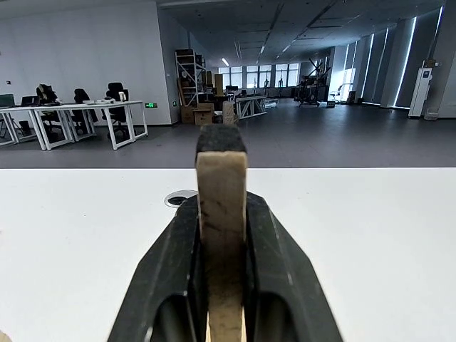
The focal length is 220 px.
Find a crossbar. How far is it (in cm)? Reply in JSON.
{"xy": [221, 186], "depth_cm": 5.8}
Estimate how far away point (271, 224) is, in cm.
6.8
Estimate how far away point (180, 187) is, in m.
0.32
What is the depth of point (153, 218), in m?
0.25
